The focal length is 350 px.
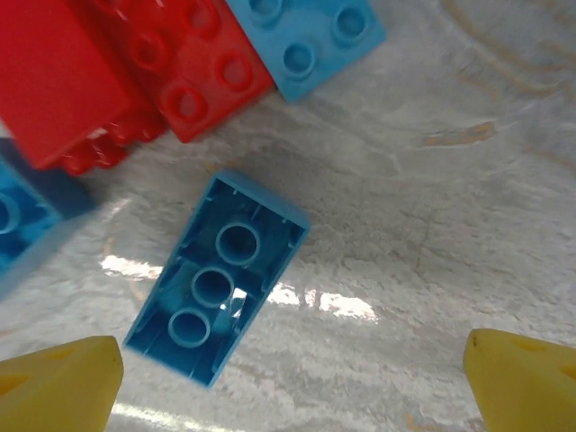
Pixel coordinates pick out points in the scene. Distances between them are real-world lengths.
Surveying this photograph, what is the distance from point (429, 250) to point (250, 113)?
3.10 inches

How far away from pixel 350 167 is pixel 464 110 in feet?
0.136

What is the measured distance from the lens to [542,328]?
132 mm

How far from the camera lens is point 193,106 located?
0.098m

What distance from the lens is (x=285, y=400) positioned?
141mm

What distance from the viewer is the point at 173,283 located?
0.117m

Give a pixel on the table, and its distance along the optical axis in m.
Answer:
[423, 226], 0.124 m

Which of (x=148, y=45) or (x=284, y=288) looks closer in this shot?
(x=148, y=45)

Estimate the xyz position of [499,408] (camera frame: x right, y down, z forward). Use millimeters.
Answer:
(48, 44, 80)

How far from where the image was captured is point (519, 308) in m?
0.130

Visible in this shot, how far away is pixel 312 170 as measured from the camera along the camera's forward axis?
120mm

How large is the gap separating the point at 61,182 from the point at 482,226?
0.470 ft

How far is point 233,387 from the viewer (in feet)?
0.460

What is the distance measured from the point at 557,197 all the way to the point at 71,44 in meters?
0.154

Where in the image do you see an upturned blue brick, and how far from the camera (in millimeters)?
(215,289), 113 millimeters

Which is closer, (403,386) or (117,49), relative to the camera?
(117,49)

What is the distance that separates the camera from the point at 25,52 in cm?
8.3

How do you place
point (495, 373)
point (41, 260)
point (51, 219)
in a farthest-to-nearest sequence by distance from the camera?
point (41, 260) → point (51, 219) → point (495, 373)

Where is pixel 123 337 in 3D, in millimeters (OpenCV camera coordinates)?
(-64, 47, 136)
